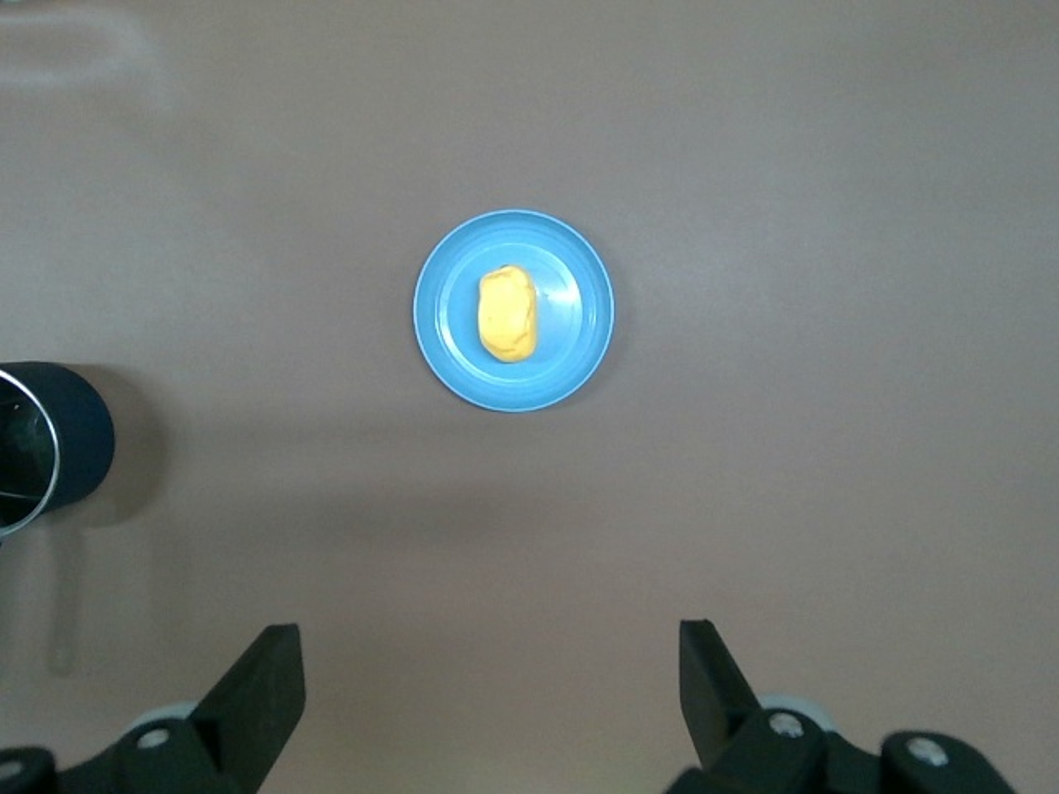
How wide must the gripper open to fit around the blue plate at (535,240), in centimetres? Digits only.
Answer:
19.6
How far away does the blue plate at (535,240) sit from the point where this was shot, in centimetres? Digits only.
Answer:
63.3
